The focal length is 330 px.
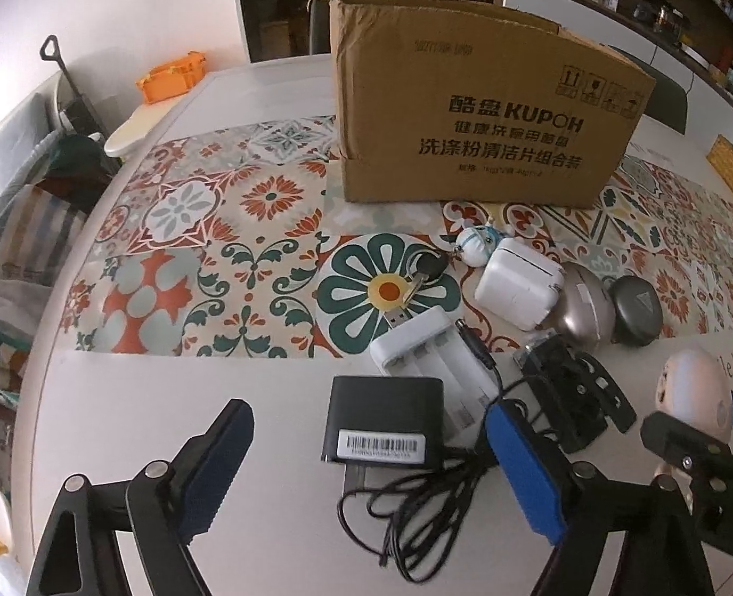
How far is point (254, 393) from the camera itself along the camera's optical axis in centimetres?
17.2

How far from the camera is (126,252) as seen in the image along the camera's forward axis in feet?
0.764

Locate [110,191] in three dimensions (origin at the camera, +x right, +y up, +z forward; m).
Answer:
(-0.307, 0.133, 0.288)

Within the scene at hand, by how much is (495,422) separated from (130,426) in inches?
8.12

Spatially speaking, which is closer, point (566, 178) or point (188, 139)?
point (566, 178)

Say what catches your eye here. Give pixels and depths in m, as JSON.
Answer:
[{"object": "white plug block", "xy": [519, 288], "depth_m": 0.161}, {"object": "cardboard box", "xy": [484, 102], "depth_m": 0.169}, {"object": "black power adapter", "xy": [383, 418], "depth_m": 0.132}, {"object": "patterned tablecloth", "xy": [203, 250], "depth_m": 0.229}, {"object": "white battery charger", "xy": [430, 354], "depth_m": 0.172}, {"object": "black clip mount", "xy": [571, 394], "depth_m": 0.143}]

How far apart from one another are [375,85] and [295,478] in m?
0.221

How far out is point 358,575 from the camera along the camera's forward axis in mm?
119

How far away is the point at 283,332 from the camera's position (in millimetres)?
192

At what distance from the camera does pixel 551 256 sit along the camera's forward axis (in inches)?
8.79

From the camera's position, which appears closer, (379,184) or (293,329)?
(293,329)

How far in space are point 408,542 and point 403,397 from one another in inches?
2.61

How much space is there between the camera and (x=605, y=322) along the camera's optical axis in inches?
6.44

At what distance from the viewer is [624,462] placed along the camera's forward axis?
13.9 centimetres

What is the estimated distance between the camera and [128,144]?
0.860 m

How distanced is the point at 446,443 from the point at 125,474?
0.631 feet

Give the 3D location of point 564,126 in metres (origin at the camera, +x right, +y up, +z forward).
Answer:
(0.140, 0.124, 0.179)

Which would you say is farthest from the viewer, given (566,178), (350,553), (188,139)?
(188,139)
